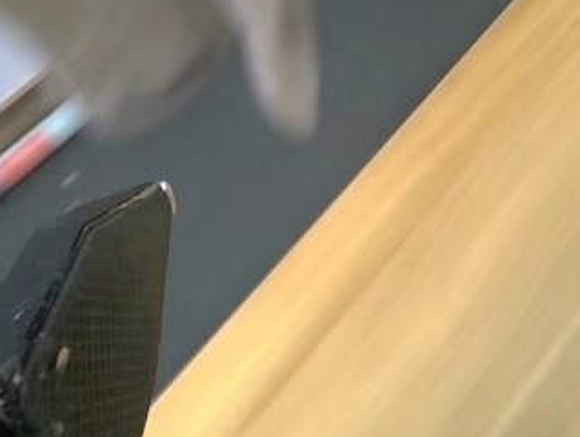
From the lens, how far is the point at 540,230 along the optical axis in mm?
270

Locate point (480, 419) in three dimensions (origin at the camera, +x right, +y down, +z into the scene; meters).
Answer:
(0.065, 0.067, 0.249)

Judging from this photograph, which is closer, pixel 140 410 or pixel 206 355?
pixel 140 410

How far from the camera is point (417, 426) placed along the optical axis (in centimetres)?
25.3

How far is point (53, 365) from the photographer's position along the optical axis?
0.232 ft

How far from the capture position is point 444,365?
0.849 feet

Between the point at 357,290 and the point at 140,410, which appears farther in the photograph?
the point at 357,290

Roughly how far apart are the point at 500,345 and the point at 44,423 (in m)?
0.212

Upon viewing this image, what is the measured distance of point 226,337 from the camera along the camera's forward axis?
28.1cm

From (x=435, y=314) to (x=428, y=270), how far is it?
17 millimetres

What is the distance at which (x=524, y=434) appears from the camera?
24.4 cm

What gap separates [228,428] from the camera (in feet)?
0.873

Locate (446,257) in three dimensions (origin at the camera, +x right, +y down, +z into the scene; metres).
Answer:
(0.060, 0.014, 0.274)

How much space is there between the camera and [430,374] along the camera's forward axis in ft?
0.849

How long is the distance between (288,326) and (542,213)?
10.5 cm

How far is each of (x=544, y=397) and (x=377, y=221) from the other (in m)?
0.088

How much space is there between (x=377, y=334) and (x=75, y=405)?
0.665 ft

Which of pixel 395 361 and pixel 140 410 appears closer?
pixel 140 410

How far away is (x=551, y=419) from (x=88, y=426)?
0.204 m

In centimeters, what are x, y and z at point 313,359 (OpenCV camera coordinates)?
(1.0, 4.9, 27.0)

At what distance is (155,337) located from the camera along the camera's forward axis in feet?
0.334
